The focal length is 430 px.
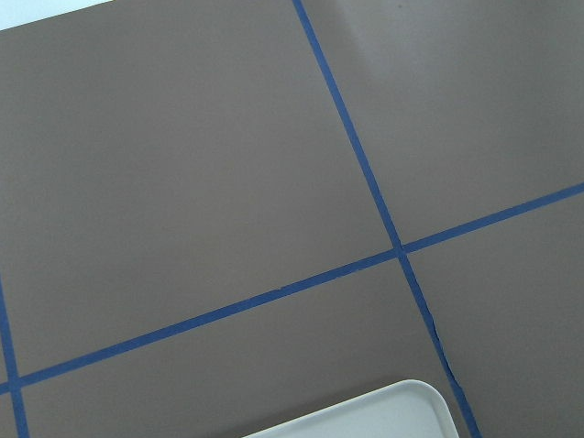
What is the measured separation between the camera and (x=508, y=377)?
0.42m

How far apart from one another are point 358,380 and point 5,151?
0.45 meters

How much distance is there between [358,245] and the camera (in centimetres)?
44.9

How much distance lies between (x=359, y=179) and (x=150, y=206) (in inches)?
8.95

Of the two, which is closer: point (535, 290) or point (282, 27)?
point (535, 290)

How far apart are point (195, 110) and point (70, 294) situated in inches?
9.31

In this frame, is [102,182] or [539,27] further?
[539,27]

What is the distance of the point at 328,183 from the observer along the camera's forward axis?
18.35 inches

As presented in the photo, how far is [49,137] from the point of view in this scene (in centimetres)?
47.2

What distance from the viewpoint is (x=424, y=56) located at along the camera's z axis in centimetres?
51.0

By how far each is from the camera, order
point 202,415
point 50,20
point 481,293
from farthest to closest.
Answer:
1. point 50,20
2. point 481,293
3. point 202,415

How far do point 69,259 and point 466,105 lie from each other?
0.47 meters

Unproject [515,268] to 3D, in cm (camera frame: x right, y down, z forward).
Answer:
(23.5, 5.2, 44.6)

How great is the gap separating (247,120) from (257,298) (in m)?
0.20

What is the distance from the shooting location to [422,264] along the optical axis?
1.462ft

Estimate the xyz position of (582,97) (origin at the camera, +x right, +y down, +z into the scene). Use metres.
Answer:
(0.343, -0.144, 0.501)

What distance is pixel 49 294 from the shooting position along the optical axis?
42.8 centimetres

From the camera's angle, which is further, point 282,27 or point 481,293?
point 282,27

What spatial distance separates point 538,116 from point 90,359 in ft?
1.81

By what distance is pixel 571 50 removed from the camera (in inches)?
20.35

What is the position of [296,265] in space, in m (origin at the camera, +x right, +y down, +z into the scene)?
(0.005, 0.048, 0.442)

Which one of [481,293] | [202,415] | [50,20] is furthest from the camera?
[50,20]

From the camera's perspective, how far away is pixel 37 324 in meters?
0.42
